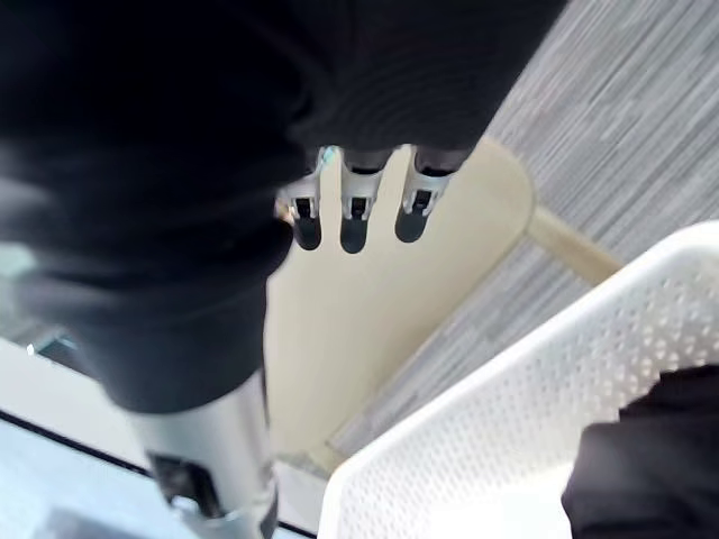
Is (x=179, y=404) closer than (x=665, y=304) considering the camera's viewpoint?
Yes

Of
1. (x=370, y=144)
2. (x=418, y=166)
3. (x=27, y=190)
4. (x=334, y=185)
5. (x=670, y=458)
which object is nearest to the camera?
(x=27, y=190)

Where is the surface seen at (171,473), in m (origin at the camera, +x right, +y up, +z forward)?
(-0.037, -0.040, 0.070)

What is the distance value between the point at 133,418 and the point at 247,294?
0.033 meters

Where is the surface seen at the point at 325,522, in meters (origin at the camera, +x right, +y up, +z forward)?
(-0.025, -0.237, 0.332)

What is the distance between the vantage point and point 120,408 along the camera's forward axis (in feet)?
0.208

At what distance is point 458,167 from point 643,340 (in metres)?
0.233

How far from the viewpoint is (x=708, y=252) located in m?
0.212

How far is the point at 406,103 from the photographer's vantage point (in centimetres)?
7.0

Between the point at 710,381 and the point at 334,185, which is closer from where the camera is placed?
the point at 710,381

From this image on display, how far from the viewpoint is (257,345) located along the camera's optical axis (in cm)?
6.9

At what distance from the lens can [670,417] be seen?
0.674 feet

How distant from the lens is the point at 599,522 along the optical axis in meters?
0.216

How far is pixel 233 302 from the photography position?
6.0 centimetres

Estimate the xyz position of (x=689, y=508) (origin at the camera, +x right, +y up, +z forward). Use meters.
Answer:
(0.194, -0.129, 0.186)

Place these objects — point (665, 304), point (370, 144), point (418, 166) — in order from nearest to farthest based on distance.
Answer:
point (370, 144) < point (418, 166) < point (665, 304)

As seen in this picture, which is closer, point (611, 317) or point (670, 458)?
point (670, 458)

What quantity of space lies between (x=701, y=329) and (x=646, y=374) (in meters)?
0.045

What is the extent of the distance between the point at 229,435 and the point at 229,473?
0.037 ft

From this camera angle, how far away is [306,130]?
0.062 m

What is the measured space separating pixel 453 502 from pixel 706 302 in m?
0.263

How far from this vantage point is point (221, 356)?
0.207ft

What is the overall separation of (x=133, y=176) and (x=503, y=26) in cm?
6.5
